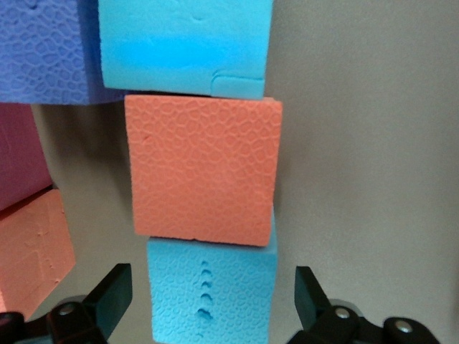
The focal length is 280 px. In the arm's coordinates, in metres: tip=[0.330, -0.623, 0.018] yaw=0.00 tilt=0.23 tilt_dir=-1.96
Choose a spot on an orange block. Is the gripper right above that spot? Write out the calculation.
Orange block: pixel (204, 152)
Spot straight below the gripper: (214, 280)
Error right in the image: about 0.004 m
Error up in the image: about 0.085 m
Image right, in the arm's axes = (cos(yaw), sin(yaw)) = (cos(0.00), sin(0.00)) = (1.000, 0.000)
Image up, in the arm's axes = (-sin(yaw), cos(yaw)) = (0.000, 1.000)
Move = error right * image right + error up * image up = 0.004 * (1.000, 0.000) + 0.085 * (0.000, 1.000) = (0.004, 0.085) m
Goal = tip + move = (0.330, -0.623) + (0.004, 0.085) = (0.334, -0.538) m
Length of the move = sqrt(0.004^2 + 0.085^2) = 0.085 m
Lined up (within 0.02 m)? 0.085 >= 0.02, so no
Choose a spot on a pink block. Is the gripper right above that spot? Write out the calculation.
Pink block: pixel (24, 175)
Spot straight below the gripper: (214, 280)
Error right in the image: about -0.111 m
Error up in the image: about 0.062 m
Image right, in the arm's axes = (cos(yaw), sin(yaw)) = (cos(0.00), sin(0.00)) = (1.000, 0.000)
Image up, in the arm's axes = (-sin(yaw), cos(yaw)) = (0.000, 1.000)
Move = error right * image right + error up * image up = -0.111 * (1.000, 0.000) + 0.062 * (0.000, 1.000) = (-0.111, 0.062) m
Goal = tip + move = (0.330, -0.623) + (-0.111, 0.062) = (0.219, -0.561) m
Length of the move = sqrt((-0.111)^2 + 0.062^2) = 0.127 m
Lined up (within 0.02 m)? 0.127 >= 0.02, so no
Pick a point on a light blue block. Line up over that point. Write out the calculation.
Light blue block: pixel (193, 46)
Spot straight below the gripper: (214, 280)
Error right in the image: about 0.002 m
Error up in the image: about 0.123 m
Image right, in the arm's axes = (cos(yaw), sin(yaw)) = (cos(0.00), sin(0.00)) = (1.000, 0.000)
Image up, in the arm's axes = (-sin(yaw), cos(yaw)) = (0.000, 1.000)
Move = error right * image right + error up * image up = 0.002 * (1.000, 0.000) + 0.123 * (0.000, 1.000) = (0.002, 0.123) m
Goal = tip + move = (0.330, -0.623) + (0.002, 0.123) = (0.332, -0.500) m
Length of the move = sqrt(0.002^2 + 0.123^2) = 0.123 m
Lined up already (within 0.02 m)? 0.123 >= 0.02, so no
